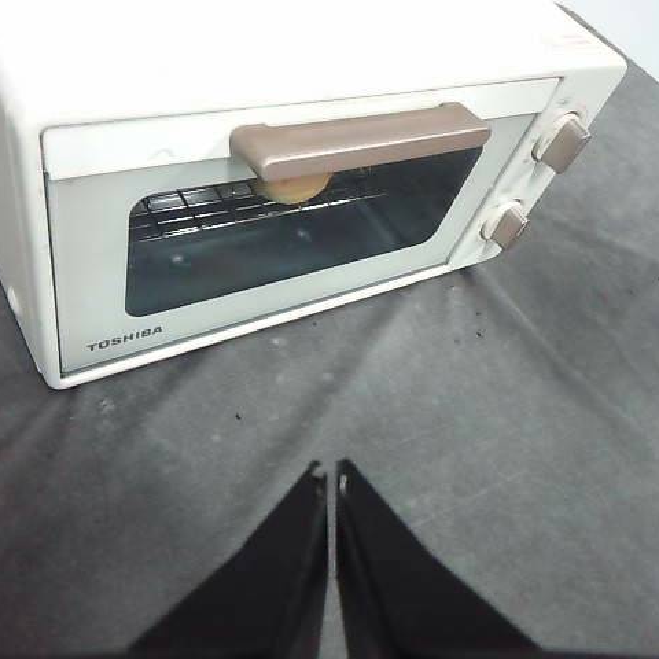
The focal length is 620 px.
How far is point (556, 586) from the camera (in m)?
0.386
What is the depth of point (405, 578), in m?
0.077
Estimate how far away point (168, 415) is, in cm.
38.3
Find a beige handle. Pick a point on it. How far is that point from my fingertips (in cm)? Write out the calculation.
Where the fingertips would meet: at (332, 455), depth ≈ 13.3 cm
Beige handle: at (278, 151), depth ≈ 26.3 cm
Forward = object depth - fingertip depth = 26.3 - 13.3 = 13.0 cm
Right of the fingertips ≈ -2.3 cm
Down from the fingertips ≈ -10.2 cm
Total distance = √(forward² + right² + down²) = √(13.0² + (-2.3)² + (-10.2)²) = 16.7 cm
